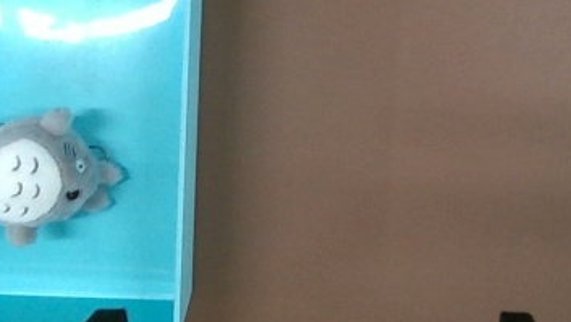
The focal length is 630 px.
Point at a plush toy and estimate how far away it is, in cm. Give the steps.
Pixel: (36, 177)
Opposite edges: (15, 120), (63, 219)
Size in the image = sqrt((63 - 15)**2 + (219 - 120)**2) = 110 px
Physical size ~ 8.7 cm
Depth = focal length * physical size / size in the image = 630 * 8.7 / 110 = 49.8 cm
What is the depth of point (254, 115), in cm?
55.4
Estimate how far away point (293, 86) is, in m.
0.554
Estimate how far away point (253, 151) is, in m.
0.557
